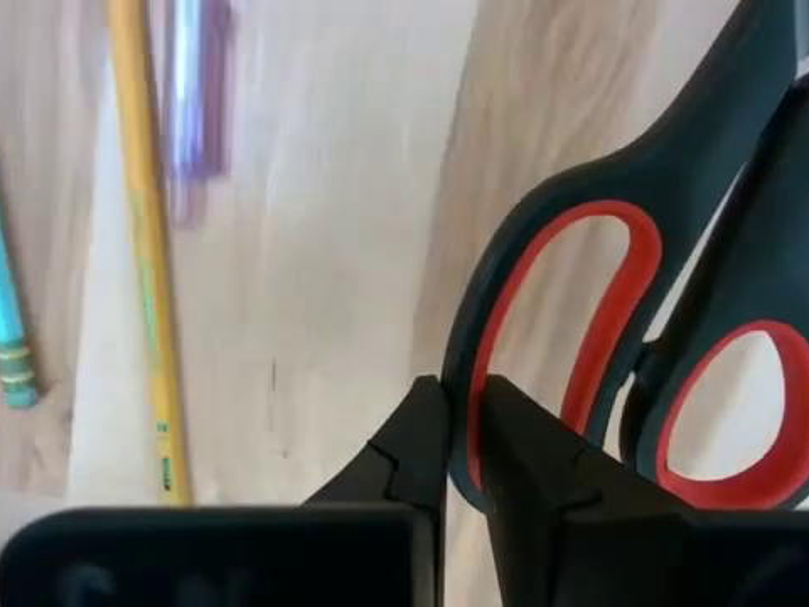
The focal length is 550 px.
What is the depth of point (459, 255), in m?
0.153
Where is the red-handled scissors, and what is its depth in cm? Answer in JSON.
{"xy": [771, 123], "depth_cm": 8.5}
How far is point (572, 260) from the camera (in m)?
0.156
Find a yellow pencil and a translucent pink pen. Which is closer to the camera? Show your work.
Yellow pencil: pixel (174, 466), depth: about 16.1 cm
Translucent pink pen: pixel (186, 120), depth: about 13.8 cm
Compare the depths: 13.8 < 16.1
Answer: translucent pink pen
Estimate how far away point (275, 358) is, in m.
0.157
